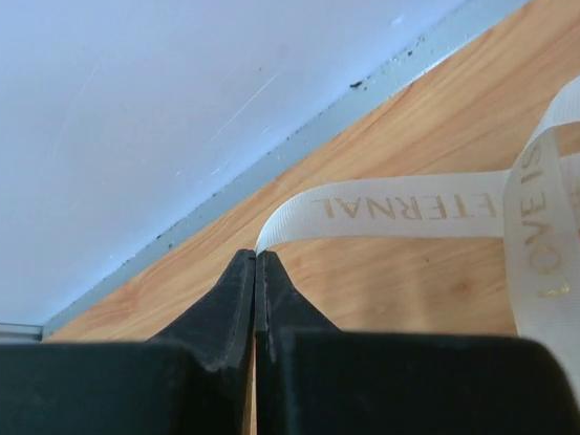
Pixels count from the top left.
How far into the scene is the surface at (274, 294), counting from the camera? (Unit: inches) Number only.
4.0

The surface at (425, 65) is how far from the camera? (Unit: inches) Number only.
8.4

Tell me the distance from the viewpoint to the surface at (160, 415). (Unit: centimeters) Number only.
3.1

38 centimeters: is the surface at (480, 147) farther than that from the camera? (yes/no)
No.

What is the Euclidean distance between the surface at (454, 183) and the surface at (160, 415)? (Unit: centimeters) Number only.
17.1

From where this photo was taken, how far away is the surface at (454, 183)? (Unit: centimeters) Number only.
18.2

